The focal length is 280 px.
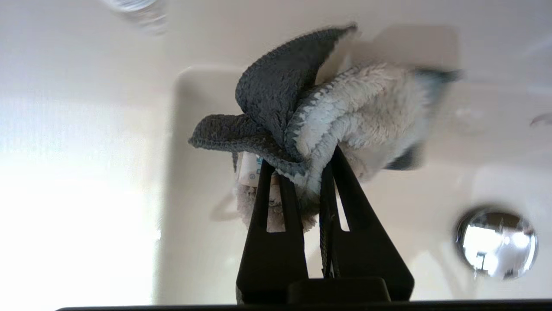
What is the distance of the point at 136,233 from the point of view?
0.891 feet

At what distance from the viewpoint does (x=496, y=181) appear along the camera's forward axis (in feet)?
0.919

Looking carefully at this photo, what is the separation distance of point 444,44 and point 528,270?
9.15 inches

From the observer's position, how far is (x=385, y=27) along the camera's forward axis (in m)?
0.226

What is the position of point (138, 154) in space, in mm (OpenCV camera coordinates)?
(-136, -1, 279)

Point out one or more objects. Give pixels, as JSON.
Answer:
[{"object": "towel", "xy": [328, 112]}]

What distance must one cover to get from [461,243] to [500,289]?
0.055 m

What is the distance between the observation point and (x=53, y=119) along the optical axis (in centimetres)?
29.4

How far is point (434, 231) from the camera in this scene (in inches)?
11.05

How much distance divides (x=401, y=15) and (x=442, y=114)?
0.098 metres

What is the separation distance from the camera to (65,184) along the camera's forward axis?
0.941 feet

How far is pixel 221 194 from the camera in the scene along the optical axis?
0.265m

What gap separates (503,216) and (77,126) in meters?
0.436

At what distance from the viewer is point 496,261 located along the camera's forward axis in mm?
271

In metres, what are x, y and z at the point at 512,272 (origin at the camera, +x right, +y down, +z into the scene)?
(0.229, 0.113, 0.269)
